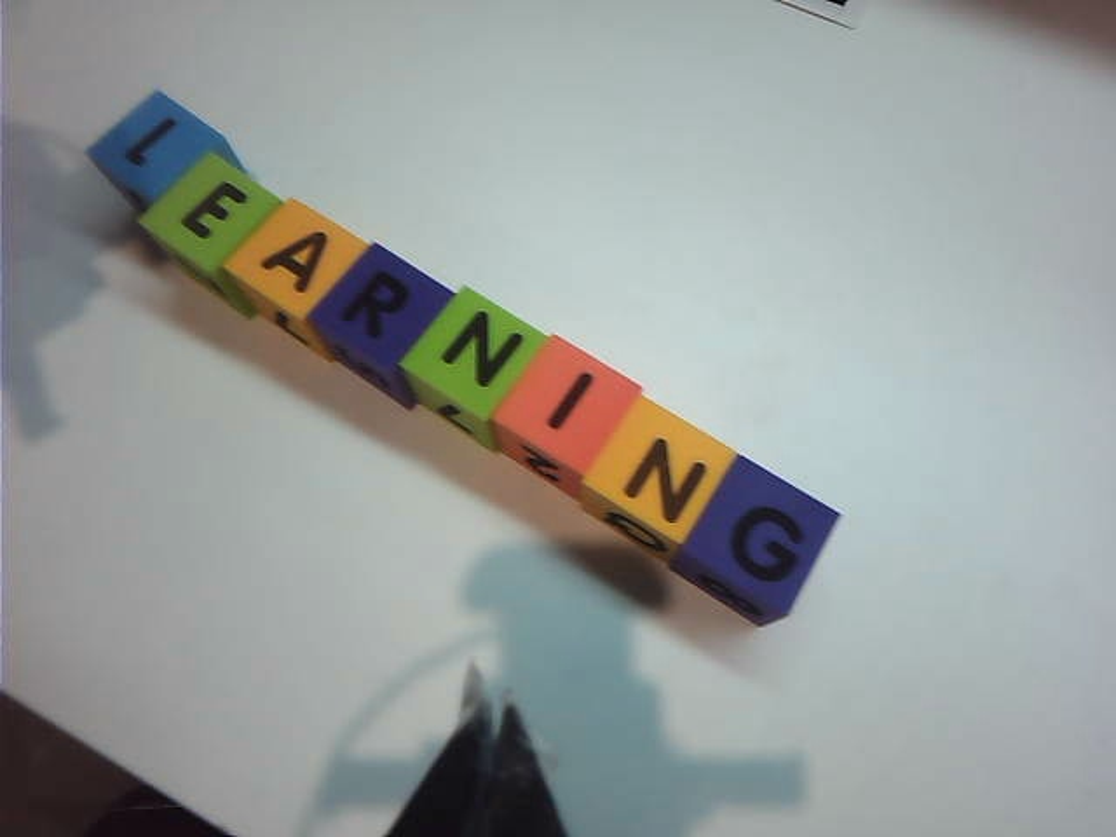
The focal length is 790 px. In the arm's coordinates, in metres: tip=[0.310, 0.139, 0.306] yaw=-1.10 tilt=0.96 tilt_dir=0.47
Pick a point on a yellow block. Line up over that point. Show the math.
Yellow block: pixel (653, 480)
Spot straight below the gripper: (549, 749)
Error right in the picture: about 0.043 m
Error up in the picture: about 0.108 m
Picture right, in the arm's axes = (cos(yaw), sin(yaw)) = (cos(-1.10), sin(-1.10)) = (0.454, -0.891)
Picture up, in the arm's axes = (-sin(yaw), cos(yaw)) = (0.891, 0.454)
Move = error right * picture right + error up * picture up = 0.043 * (0.454, -0.891) + 0.108 * (0.891, 0.454) = (0.116, 0.011) m
Target = tip + move = (0.310, 0.139) + (0.116, 0.011) = (0.426, 0.150) m
Length of the move = sqrt(0.116^2 + 0.011^2) = 0.117 m
Lined up before moving (within 0.02 m)? 0.117 >= 0.02, so no
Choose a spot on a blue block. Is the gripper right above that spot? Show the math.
Blue block: pixel (149, 149)
Spot straight below the gripper: (549, 749)
Error right in the picture: about -0.209 m
Error up in the picture: about 0.275 m
Picture right, in the arm's axes = (cos(yaw), sin(yaw)) = (cos(-1.10), sin(-1.10)) = (0.454, -0.891)
Picture up, in the arm's axes = (-sin(yaw), cos(yaw)) = (0.891, 0.454)
Move = error right * picture right + error up * picture up = -0.209 * (0.454, -0.891) + 0.275 * (0.891, 0.454) = (0.150, 0.311) m
Target = tip + move = (0.310, 0.139) + (0.150, 0.311) = (0.460, 0.450) m
Length of the move = sqrt(0.150^2 + 0.311^2) = 0.345 m
Lined up (within 0.02 m)? 0.345 >= 0.02, so no
